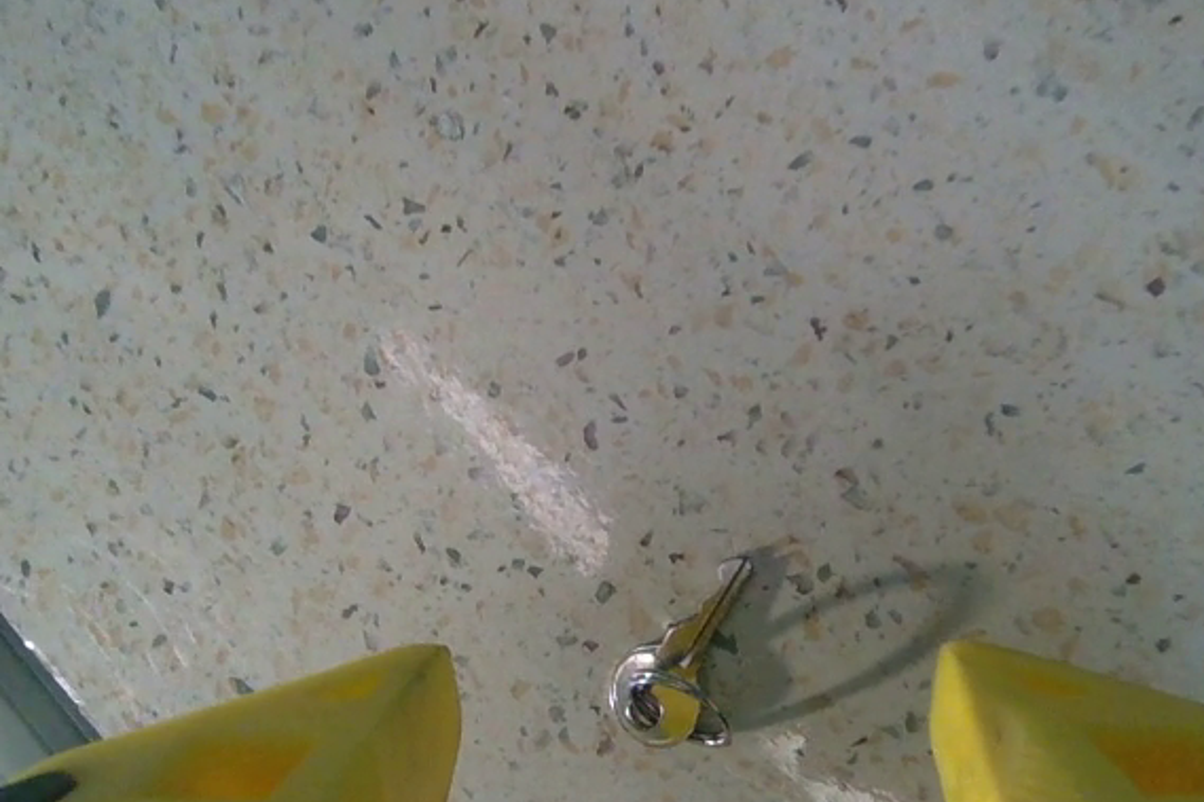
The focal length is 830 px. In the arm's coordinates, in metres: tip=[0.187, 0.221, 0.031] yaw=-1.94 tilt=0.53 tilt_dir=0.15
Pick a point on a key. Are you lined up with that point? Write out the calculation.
Key: at (686, 646)
Going straight down, the gripper lands at: (737, 625)
Error right in the image ≈ -0.007 m
Error up in the image ≈ -0.004 m
Image right, in the arm's axes = (cos(yaw), sin(yaw)) = (cos(-1.94), sin(-1.94)) = (-0.361, -0.933)
Image up, in the arm's axes = (-sin(yaw), cos(yaw)) = (0.933, -0.361)
Move = error right * image right + error up * image up = -0.007 * (-0.361, -0.933) + (-0.004) * (0.933, -0.361) = (-0.001, 0.008) m
Goal = tip + move = (0.187, 0.221) + (-0.001, 0.008) = (0.186, 0.229) m
Distance to move = sqrt((-0.001)^2 + 0.008^2) = 0.008 m
Lined up (within 0.02 m)? 0.008 < 0.02, so yes
